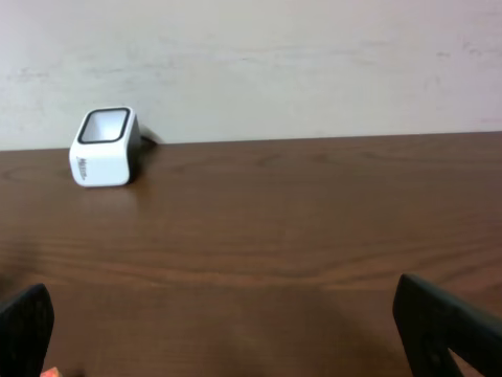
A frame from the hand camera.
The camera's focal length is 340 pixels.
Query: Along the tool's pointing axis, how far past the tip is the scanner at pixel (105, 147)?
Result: 38.6 cm.
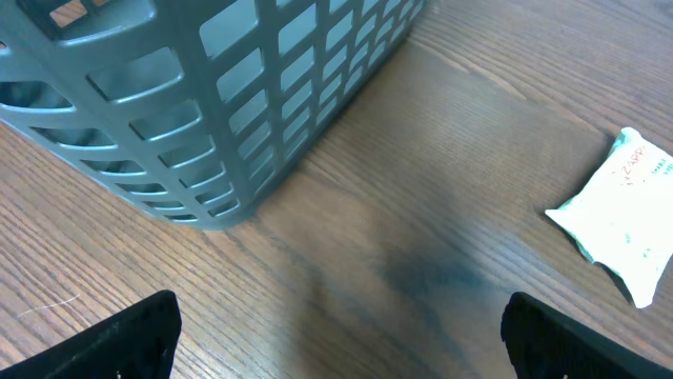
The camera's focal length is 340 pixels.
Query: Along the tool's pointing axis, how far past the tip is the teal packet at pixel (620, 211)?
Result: 14.7 cm.
